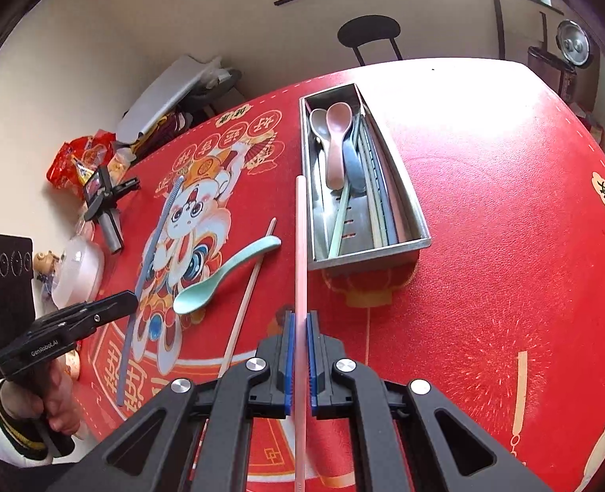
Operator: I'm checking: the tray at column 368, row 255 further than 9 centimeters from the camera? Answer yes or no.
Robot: Yes
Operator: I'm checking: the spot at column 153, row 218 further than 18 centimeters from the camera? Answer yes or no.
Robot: Yes
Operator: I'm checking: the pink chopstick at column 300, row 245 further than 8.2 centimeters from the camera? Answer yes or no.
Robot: Yes
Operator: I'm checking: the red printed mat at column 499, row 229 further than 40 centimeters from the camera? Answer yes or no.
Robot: No
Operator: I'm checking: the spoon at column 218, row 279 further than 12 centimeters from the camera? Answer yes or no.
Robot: Yes
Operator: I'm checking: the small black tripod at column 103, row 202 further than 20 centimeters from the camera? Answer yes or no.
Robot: Yes
